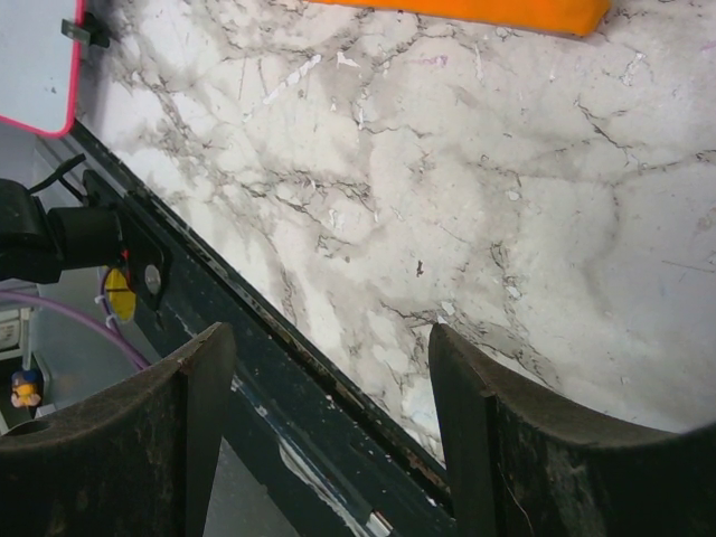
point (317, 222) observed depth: 316 mm
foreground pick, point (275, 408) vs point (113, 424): Point (113, 424)
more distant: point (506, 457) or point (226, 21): Point (226, 21)
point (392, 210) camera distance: 274 mm
